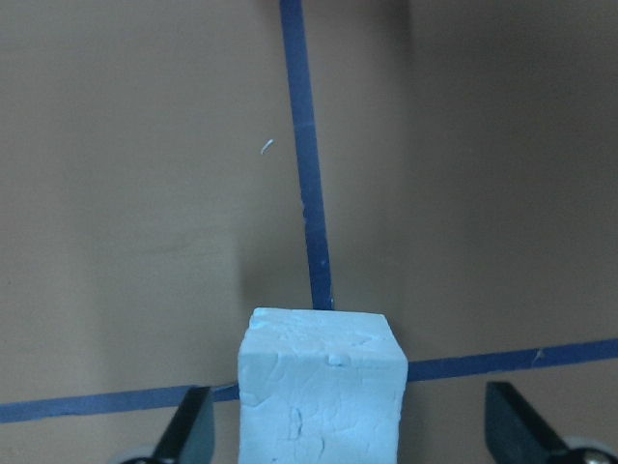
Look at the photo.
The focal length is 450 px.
Distance of the spot at x=162, y=136 from the lens?
1) 817 mm
2) 407 mm
3) 203 mm
4) 101 mm
Answer: 3
How long would a straight line from the spot at x=212, y=53 to the spot at x=439, y=398 be?
1) 93 mm
2) 193 mm
Answer: 2
From the camera, how far is the spot at x=439, y=398?
1) 63 mm
2) 96 mm
3) 144 mm
4) 218 mm
Answer: 4
is the spot at x=424, y=414 closer than 110 mm to the camera
1) Yes
2) No
Answer: 2
What is the true 3D distance from the spot at x=432, y=293 to the spot at x=542, y=154?
1) 81 mm
2) 167 mm
3) 344 mm
4) 707 mm
Answer: 1
Less than 100 mm between the lens and the spot at x=542, y=154?
1) Yes
2) No
Answer: 2
Is the spot at x=212, y=53 more than 300 mm from where the picture was taken?
1) No
2) Yes
Answer: 1
quick q: the spot at x=432, y=293 under 300 mm from the cam?
1) Yes
2) No
Answer: 1
